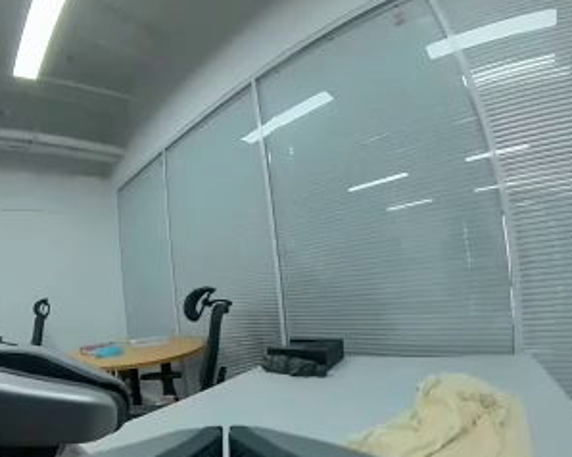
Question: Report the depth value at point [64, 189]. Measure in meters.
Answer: 2.60 metres

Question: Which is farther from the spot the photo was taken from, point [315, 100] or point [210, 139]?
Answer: point [210, 139]

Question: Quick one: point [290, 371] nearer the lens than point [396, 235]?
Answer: yes

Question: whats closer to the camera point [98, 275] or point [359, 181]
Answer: point [359, 181]

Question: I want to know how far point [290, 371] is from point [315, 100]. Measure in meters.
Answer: 1.31 metres

